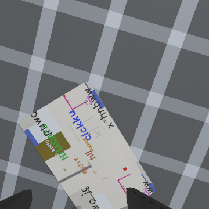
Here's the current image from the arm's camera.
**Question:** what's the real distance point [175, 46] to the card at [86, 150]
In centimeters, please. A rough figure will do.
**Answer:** about 8 centimeters

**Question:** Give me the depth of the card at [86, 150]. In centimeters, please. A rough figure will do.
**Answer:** about 17 centimeters

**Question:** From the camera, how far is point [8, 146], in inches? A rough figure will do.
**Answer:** about 7 inches

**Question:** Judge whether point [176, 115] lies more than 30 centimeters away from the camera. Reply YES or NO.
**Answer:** NO

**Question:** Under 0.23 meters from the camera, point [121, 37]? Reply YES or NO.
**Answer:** YES

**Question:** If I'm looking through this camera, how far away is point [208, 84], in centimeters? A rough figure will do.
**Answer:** about 16 centimeters

